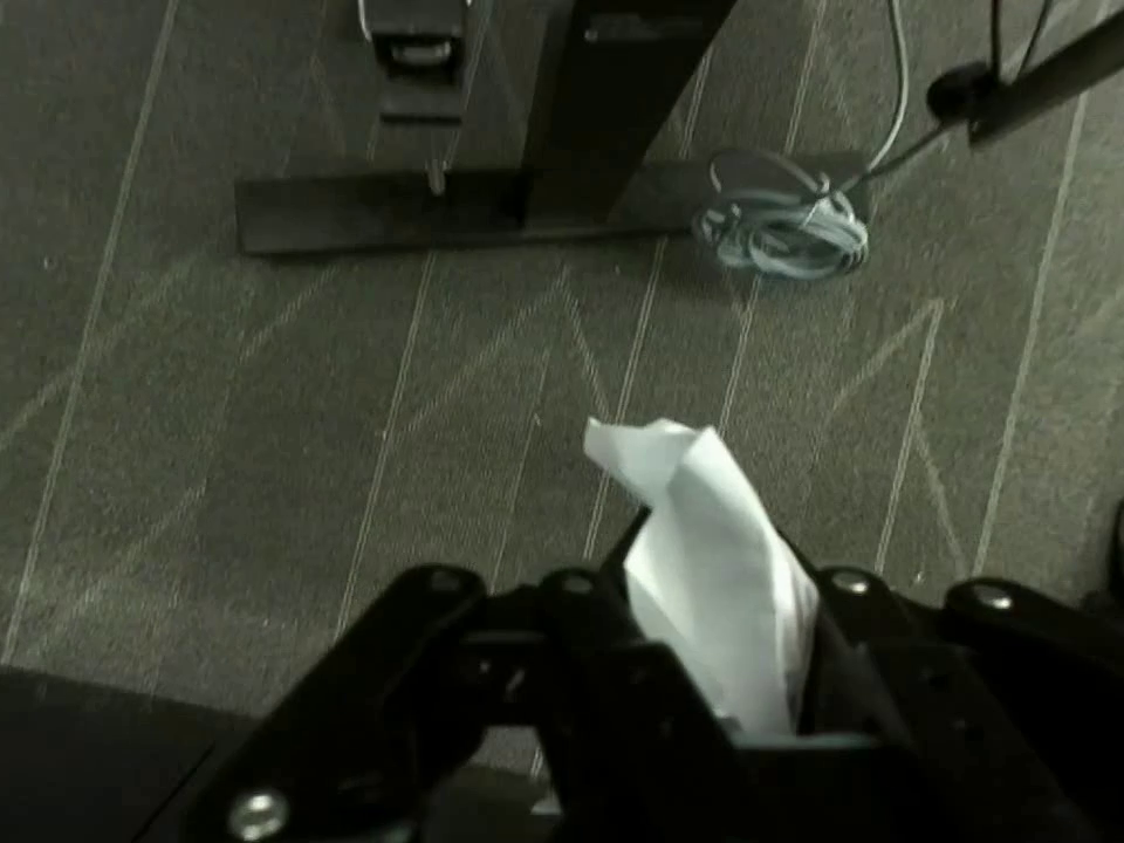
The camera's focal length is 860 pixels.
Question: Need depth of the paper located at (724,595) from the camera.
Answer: 12.1 cm

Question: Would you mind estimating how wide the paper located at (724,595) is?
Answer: 2.3 cm

